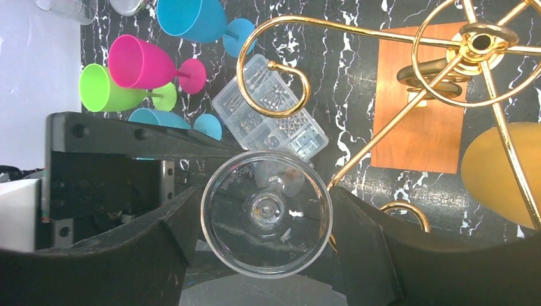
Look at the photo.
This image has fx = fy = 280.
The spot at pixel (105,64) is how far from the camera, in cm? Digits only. 70.3
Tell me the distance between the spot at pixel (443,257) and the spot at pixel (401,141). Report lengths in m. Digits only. 0.407
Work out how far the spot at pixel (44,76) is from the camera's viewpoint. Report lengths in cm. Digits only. 72.9
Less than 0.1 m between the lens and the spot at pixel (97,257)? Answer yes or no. yes
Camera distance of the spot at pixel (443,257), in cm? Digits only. 5.4
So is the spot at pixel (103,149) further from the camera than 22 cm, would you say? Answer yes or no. no
